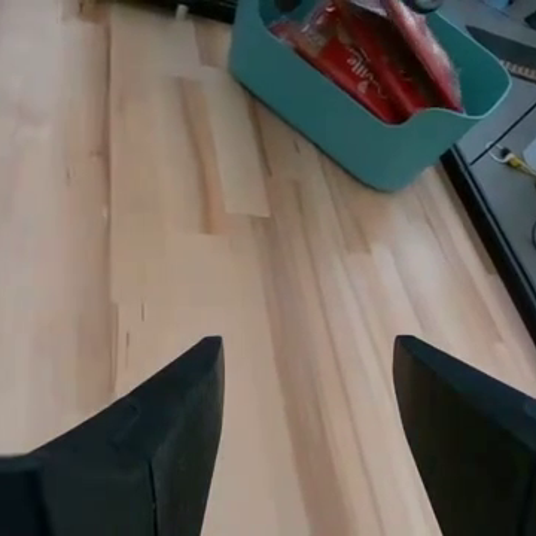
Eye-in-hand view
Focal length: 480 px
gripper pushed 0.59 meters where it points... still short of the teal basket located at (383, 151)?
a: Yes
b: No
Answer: b: No
